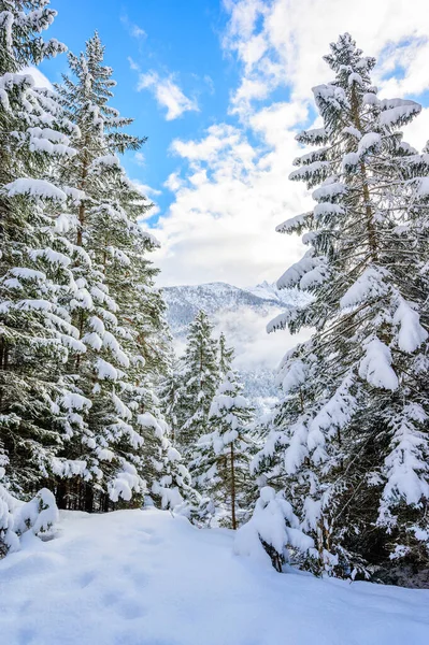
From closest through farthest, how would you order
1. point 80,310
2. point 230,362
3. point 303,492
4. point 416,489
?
point 416,489 < point 303,492 < point 80,310 < point 230,362

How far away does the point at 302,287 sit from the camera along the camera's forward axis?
8438 mm

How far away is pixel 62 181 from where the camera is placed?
1158 cm

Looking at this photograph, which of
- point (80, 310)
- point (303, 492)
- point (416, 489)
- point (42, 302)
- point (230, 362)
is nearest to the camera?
point (416, 489)

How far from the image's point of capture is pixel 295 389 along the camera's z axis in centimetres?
877

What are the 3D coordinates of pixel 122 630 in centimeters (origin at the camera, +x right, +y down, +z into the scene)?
(-86, 286, 317)

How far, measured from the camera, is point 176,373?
953 inches

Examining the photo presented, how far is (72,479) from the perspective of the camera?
10055 mm

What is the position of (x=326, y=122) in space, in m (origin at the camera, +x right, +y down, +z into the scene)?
(3.01, -5.39, 9.17)

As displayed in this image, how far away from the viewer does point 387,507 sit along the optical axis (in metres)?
6.14

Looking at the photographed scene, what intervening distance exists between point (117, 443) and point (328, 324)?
768 cm

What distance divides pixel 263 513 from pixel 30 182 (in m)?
7.51

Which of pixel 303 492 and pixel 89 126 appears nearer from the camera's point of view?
pixel 303 492

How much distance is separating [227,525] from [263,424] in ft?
27.8

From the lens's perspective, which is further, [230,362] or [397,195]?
[230,362]

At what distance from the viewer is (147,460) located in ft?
42.0

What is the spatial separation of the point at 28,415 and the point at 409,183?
10780mm

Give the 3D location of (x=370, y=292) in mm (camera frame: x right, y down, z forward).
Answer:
(3266, -619, 7148)

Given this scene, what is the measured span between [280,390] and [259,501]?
11.5 feet

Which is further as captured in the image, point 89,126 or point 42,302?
point 89,126

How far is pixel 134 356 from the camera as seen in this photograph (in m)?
13.6

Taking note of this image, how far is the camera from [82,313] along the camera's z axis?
10680 mm

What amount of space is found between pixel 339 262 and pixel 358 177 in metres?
2.31
